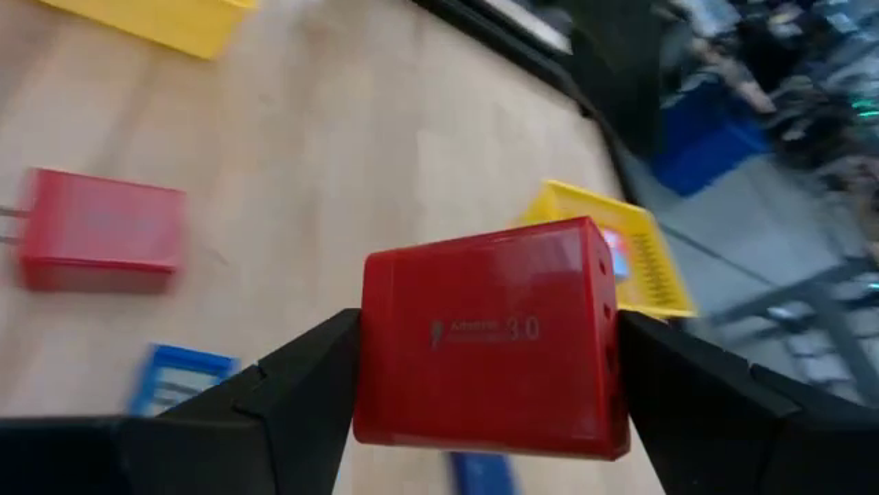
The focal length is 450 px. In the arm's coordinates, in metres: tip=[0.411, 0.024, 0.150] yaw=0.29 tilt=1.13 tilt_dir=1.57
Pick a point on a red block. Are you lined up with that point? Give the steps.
Red block: at (484, 341)
Going straight down, the gripper lands at: (485, 325)
Offset right in the picture ≈ -0.009 m
Offset up in the picture ≈ -0.012 m
Picture right, in the arm's axes = (cos(yaw), sin(yaw)) = (cos(0.29), sin(0.29)) = (0.958, 0.286)
Picture up, in the arm's axes = (-sin(yaw), cos(yaw)) = (-0.286, 0.958)
Move = offset right × picture right + offset up × picture up = -0.009 × (0.958, 0.286) + (-0.012) × (-0.286, 0.958) = (-0.005, -0.014) m
New position = tip + move = (0.411, 0.024) + (-0.005, -0.014) = (0.406, 0.010) m
Distance to move = √((-0.005)² + (-0.014)²) = 0.015 m
Lined up (within 0.02 m)? 0.015 < 0.02, so yes
